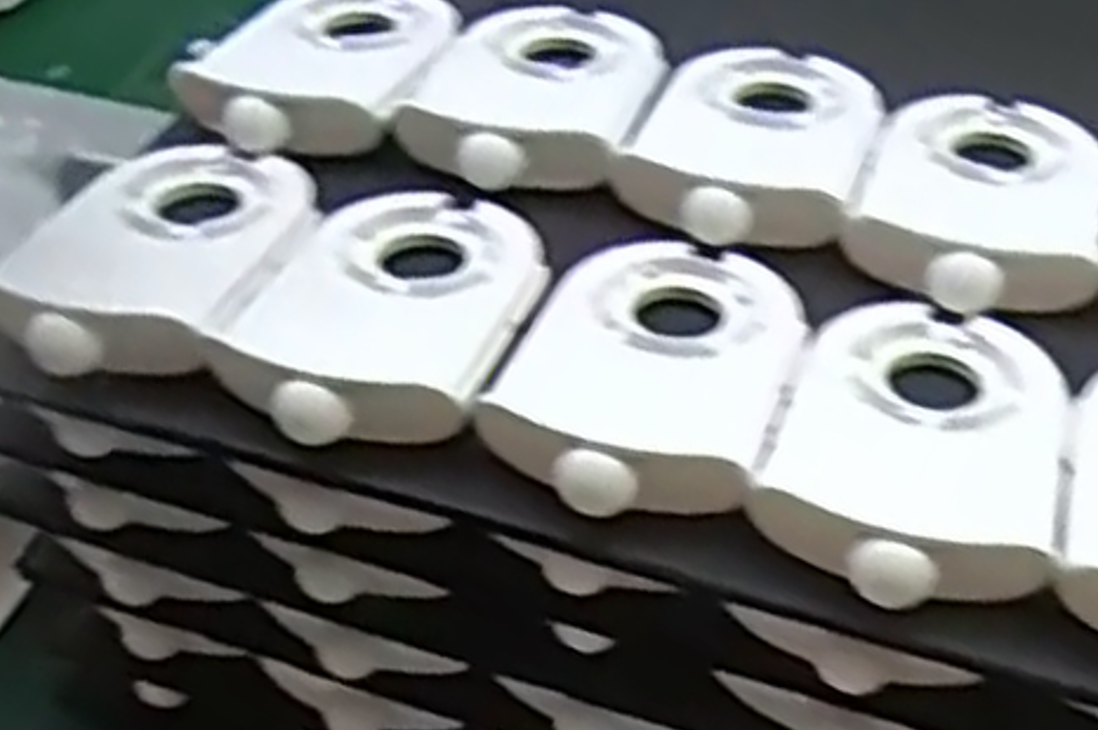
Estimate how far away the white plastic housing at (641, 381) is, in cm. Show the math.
Edges: (479, 399), (781, 399)
Actual size: about 6.5 cm
Size in the image = 781 - 479 = 302 px
Focal length: about 1600 px
Distance = focal length * actual size / size in the image = 1600 * 6.5 / 302 = 34.4 cm
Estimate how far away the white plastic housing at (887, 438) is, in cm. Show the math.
Edges: (748, 489), (1061, 489)
Actual size: about 6.4 cm
Size in the image = 1061 - 748 = 313 px
Distance = focal length * actual size / size in the image = 1600 * 6.4 / 313 = 32.7 cm
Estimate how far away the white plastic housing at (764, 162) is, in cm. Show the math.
Edges: (616, 157), (868, 155)
Actual size: about 6.4 cm
Size in the image = sqrt((868 - 616)^2 + (157 - 155)^2) = 252 px
Distance = focal length * actual size / size in the image = 1600 * 6.4 / 252 = 40.6 cm
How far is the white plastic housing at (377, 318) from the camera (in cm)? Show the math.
Edges: (216, 332), (516, 330)
Actual size: about 6.7 cm
Size in the image = sqrt((516 - 216)^2 + (332 - 330)^2) = 300 px
Distance = focal length * actual size / size in the image = 1600 * 6.7 / 300 = 35.7 cm
